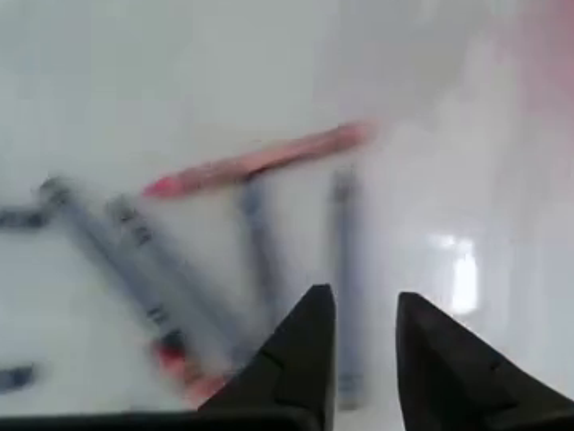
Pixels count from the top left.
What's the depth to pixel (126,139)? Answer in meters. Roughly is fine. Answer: 0.23 meters
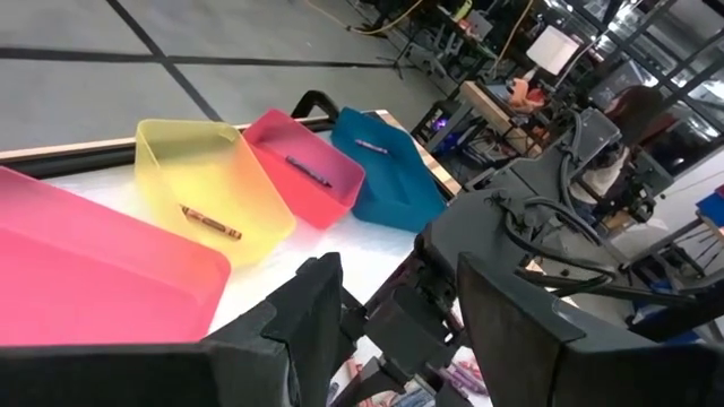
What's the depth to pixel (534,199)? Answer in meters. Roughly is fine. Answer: 0.28 meters
